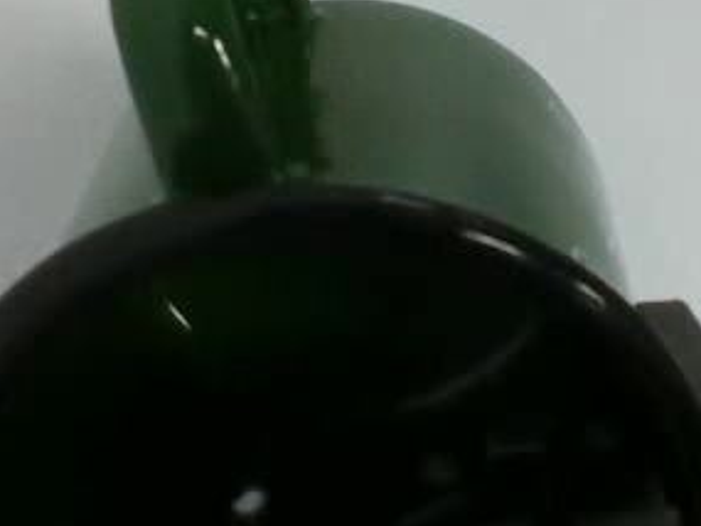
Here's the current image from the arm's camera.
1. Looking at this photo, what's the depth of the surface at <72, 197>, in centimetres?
Looks like 36.4 centimetres.
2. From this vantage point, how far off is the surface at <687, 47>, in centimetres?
About 35.4 centimetres from the camera.
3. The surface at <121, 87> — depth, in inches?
It's roughly 14.3 inches from the lens.
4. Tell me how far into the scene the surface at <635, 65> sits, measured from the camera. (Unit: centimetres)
Around 35.5 centimetres.
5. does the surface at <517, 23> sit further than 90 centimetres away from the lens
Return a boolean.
False
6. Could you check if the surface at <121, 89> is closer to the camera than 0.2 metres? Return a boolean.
False
